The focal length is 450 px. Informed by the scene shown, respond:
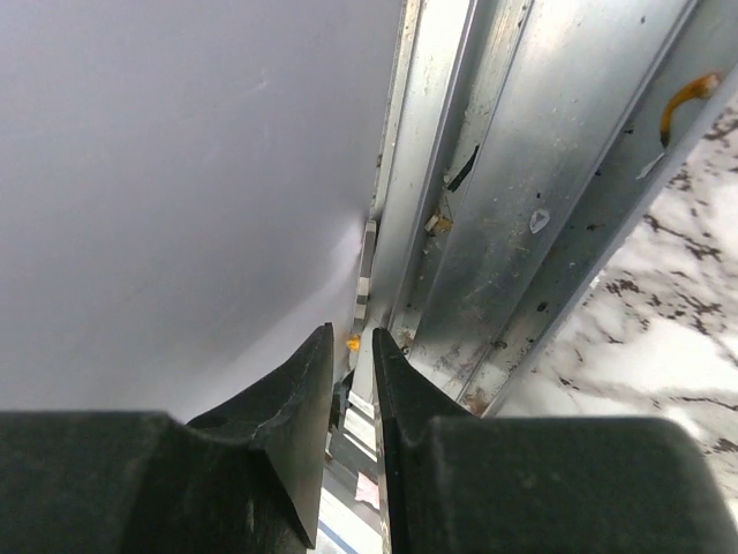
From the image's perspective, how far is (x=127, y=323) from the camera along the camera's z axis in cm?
8.9

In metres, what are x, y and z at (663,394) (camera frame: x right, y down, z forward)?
(0.048, 0.018, 0.073)

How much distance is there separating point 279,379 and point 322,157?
55 mm

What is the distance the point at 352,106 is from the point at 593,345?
0.077 meters

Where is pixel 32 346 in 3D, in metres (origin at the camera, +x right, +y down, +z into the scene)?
(-0.056, 0.011, 0.073)

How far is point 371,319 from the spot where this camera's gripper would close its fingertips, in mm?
9

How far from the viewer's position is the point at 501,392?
10.6cm

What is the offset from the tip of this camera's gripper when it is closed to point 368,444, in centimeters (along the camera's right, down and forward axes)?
(0.5, 5.9, 6.6)

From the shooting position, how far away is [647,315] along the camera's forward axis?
0.218ft

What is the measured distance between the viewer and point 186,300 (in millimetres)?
102

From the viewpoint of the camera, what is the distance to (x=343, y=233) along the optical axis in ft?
0.487

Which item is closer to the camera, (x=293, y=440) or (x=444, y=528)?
(x=444, y=528)

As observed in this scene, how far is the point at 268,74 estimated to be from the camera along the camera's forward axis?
0.275 feet

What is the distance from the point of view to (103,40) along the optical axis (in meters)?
0.057

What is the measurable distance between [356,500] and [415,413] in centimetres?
20.2

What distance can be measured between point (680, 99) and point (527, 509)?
0.072 meters

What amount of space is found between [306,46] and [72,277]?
2.33 inches

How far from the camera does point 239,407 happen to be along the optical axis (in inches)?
3.25

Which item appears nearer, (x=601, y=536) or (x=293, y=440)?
(x=601, y=536)

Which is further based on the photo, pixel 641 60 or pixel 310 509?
pixel 310 509

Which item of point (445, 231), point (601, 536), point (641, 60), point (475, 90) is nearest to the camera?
point (601, 536)

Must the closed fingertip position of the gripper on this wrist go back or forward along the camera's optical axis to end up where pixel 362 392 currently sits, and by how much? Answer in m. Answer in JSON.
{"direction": "forward", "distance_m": 0.039}

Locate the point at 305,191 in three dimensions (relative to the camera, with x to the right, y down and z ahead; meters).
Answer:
(-0.017, -0.024, 0.117)

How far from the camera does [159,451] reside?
0.034 metres

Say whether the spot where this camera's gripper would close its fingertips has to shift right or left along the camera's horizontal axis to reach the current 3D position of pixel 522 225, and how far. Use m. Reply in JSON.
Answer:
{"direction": "right", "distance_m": 0.037}

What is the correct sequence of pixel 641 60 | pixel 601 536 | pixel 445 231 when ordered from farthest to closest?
pixel 445 231 > pixel 641 60 > pixel 601 536

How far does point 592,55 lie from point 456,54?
0.024 metres
